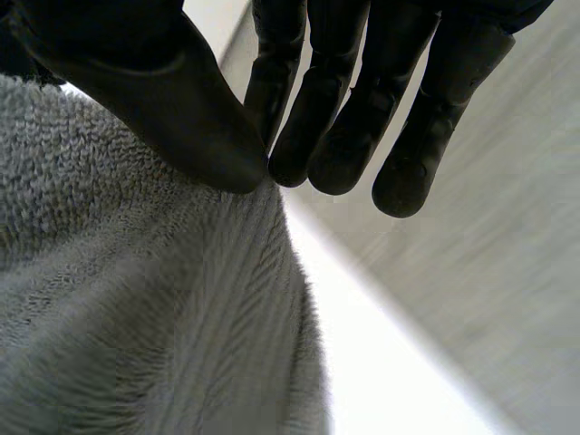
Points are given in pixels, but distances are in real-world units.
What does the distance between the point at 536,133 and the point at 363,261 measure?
1.082ft

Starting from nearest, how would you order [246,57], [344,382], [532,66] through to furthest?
[344,382] < [532,66] < [246,57]

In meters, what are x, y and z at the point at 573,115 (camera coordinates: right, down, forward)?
(0.378, -0.131, 0.467)

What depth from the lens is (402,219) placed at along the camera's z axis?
61.1 centimetres

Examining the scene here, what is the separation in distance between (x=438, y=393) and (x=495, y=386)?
0.115 metres

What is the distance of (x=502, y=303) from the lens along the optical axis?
0.520 meters

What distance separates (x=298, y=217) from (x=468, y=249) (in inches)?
11.72

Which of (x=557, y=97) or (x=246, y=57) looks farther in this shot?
(x=246, y=57)

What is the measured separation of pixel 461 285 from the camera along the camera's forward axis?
554 mm

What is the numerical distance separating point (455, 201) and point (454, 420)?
30.8 centimetres

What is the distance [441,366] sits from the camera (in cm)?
53.8

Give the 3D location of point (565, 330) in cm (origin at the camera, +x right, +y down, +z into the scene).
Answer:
(37.5, 15.6, 47.5)

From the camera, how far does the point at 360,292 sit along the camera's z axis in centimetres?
58.5

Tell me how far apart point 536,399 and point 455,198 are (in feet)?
0.997

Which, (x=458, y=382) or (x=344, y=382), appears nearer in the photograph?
(x=344, y=382)

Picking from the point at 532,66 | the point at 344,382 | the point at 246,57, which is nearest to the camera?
the point at 344,382

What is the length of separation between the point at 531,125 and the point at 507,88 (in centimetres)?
6.4

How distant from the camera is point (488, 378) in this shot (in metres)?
0.531

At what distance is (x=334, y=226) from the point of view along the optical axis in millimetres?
693

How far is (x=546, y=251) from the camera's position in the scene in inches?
19.17

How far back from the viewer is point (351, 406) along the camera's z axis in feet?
1.257

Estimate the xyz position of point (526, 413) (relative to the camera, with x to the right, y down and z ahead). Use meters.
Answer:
(0.341, 0.283, 0.503)

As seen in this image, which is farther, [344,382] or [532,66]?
[532,66]
